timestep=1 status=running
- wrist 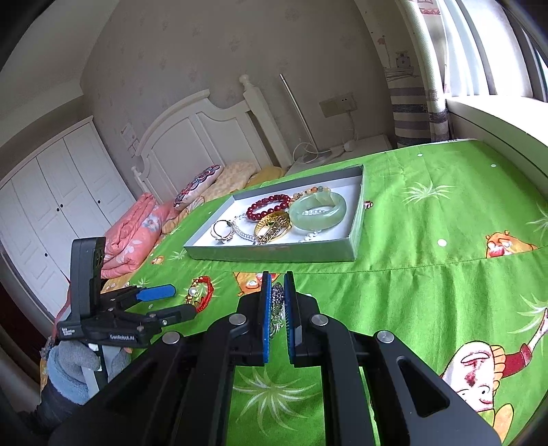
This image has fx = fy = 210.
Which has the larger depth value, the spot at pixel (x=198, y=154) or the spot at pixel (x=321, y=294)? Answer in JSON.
{"value": "spot at pixel (x=198, y=154)"}
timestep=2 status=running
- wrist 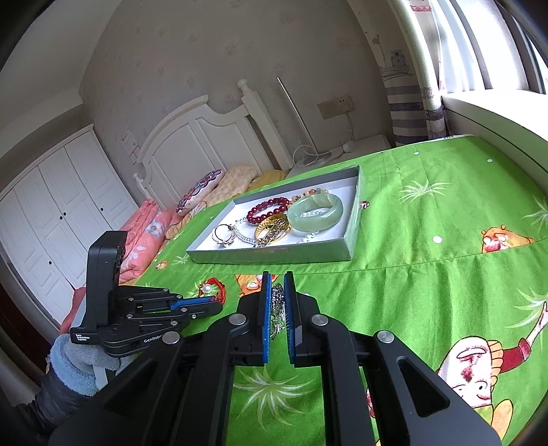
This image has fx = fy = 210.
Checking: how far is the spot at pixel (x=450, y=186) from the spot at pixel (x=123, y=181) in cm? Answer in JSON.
{"value_cm": 269}
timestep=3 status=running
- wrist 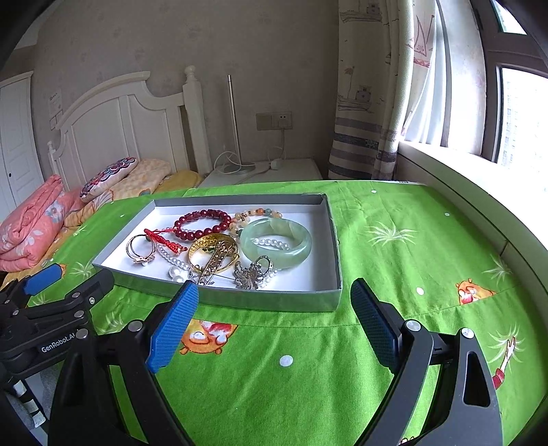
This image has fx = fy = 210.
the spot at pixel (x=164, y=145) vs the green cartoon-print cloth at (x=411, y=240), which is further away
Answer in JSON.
{"value": "spot at pixel (x=164, y=145)"}
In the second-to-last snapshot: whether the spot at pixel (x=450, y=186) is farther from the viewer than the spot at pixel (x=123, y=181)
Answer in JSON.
{"value": false}
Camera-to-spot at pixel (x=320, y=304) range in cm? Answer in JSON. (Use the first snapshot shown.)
{"value_cm": 18}
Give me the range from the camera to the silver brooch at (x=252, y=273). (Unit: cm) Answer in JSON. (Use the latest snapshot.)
{"value_cm": 20}
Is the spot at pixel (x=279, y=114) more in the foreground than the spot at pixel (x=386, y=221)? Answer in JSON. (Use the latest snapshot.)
{"value": false}
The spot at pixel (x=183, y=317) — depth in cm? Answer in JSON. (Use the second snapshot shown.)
{"value_cm": 19}
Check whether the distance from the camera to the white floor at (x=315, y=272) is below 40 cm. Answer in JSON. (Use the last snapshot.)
{"value": true}
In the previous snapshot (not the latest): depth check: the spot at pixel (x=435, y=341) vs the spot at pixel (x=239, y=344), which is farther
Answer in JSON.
{"value": "spot at pixel (x=435, y=341)"}
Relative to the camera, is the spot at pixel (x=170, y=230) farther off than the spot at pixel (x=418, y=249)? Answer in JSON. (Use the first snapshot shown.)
{"value": true}
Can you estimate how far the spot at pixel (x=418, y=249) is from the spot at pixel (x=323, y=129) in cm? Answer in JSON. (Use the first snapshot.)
{"value_cm": 100}
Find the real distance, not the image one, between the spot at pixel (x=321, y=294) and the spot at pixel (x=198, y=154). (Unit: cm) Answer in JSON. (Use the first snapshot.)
{"value_cm": 140}
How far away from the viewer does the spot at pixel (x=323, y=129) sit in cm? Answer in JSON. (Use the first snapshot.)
{"value_cm": 101}
